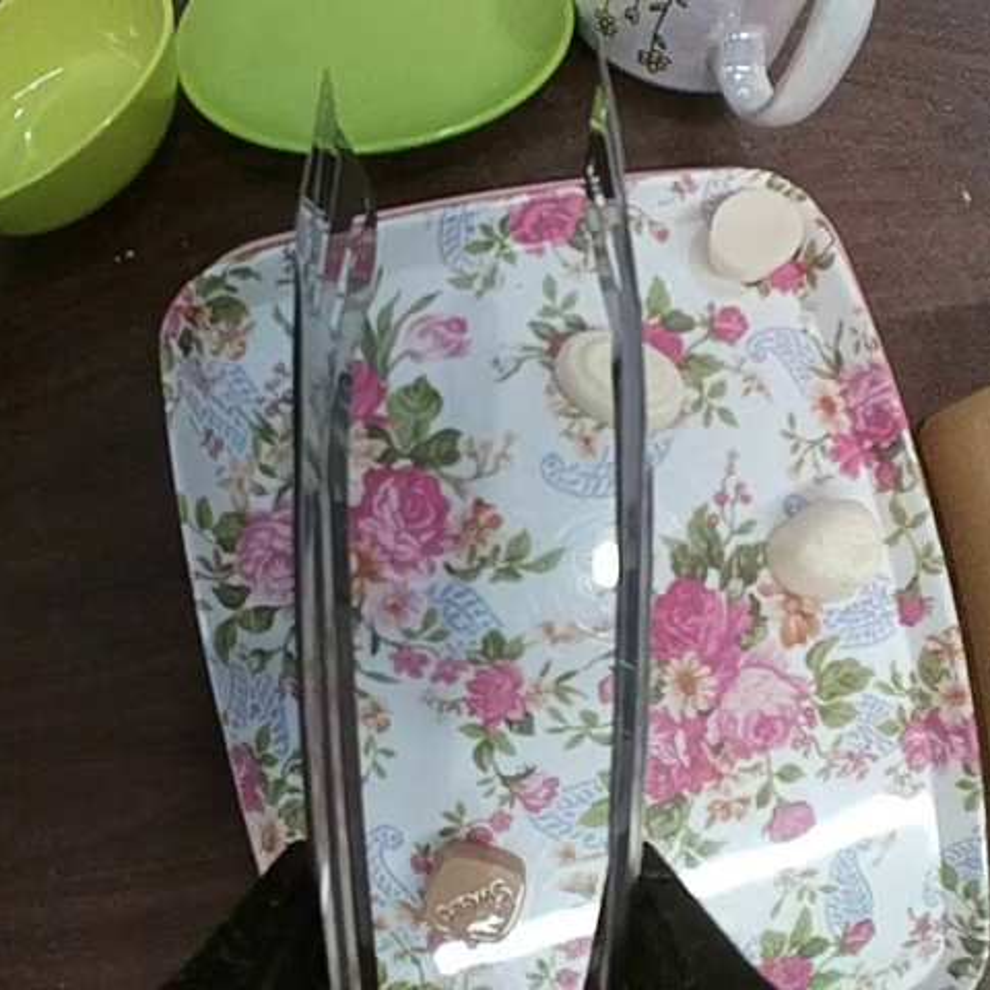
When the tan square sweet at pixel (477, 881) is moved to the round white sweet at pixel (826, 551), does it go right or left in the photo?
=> Right
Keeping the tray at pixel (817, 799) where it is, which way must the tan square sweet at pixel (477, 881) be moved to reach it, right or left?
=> Right
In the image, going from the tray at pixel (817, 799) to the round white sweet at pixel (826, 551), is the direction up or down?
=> Up
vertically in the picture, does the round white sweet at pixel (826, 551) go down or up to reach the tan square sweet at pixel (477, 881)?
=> Down
